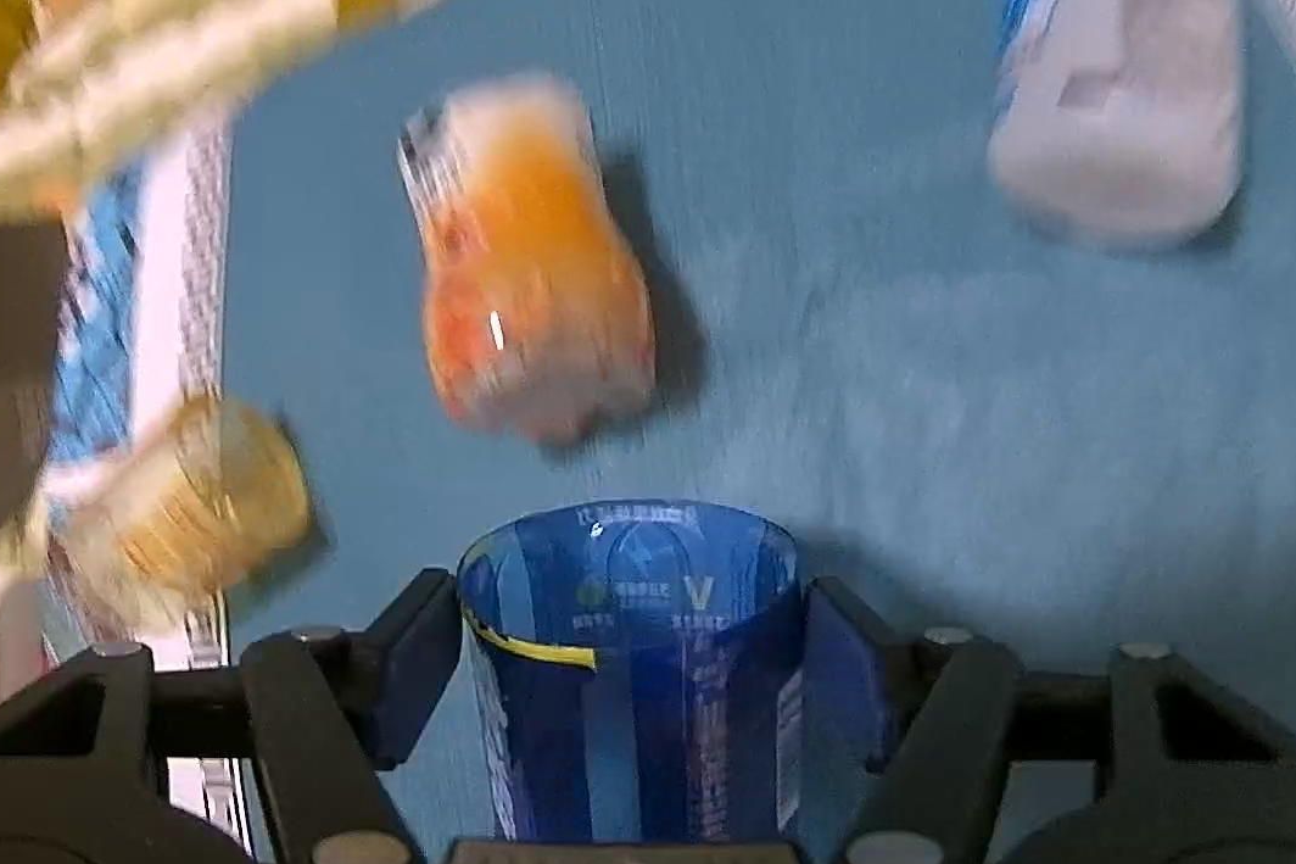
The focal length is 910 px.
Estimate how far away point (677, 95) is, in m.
0.27
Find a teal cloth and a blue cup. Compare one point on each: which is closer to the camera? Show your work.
Teal cloth: at (1062, 450), depth: about 20.4 cm
Blue cup: at (657, 720), depth: about 11.8 cm
Compare the depths: 11.8 < 20.4
Closer: blue cup
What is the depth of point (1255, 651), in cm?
17.1
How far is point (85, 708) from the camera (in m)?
0.08
